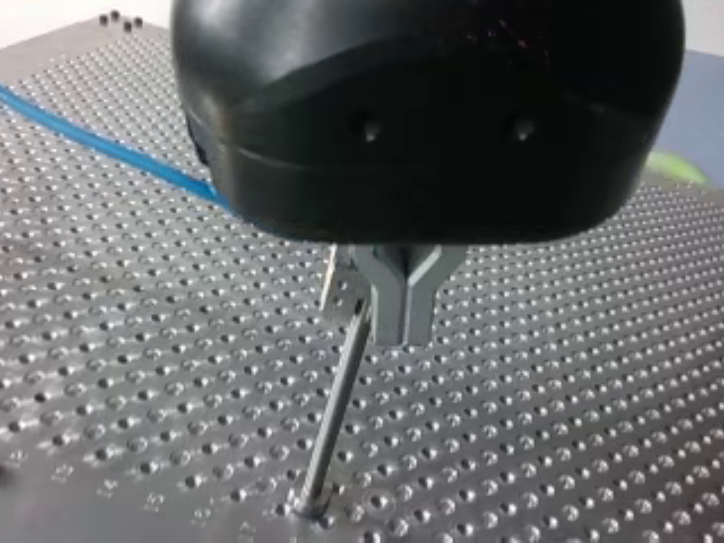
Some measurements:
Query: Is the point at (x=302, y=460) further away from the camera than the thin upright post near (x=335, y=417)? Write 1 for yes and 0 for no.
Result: 1
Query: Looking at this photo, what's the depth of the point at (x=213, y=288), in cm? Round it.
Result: 42
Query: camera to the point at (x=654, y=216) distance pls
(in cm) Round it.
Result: 70
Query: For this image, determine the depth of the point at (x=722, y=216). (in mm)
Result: 746
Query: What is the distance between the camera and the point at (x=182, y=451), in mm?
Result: 307
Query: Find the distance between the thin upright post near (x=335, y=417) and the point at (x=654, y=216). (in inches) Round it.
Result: 21
